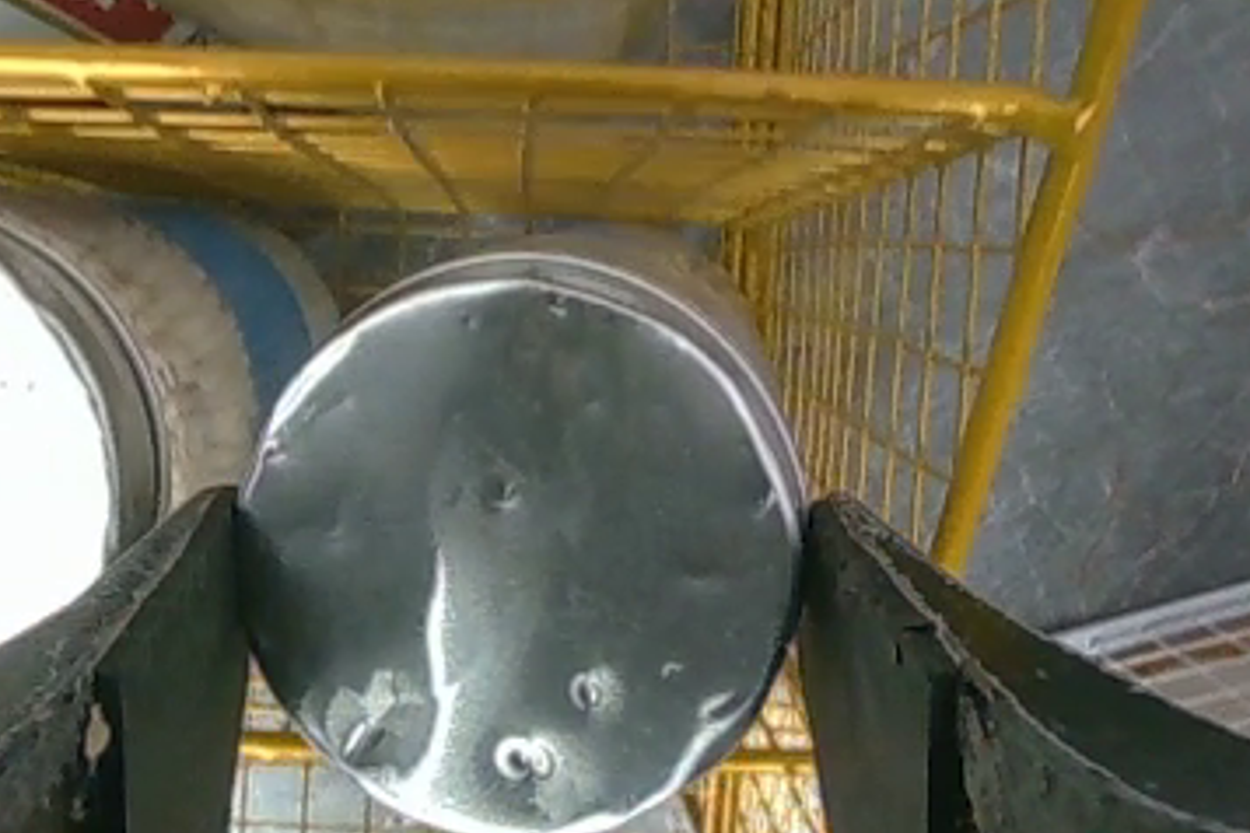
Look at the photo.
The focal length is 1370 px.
The estimated width of the silver-lidded jar at (x=526, y=491) is 6 centimetres.
The depth at the silver-lidded jar at (x=526, y=491) is 13 centimetres.
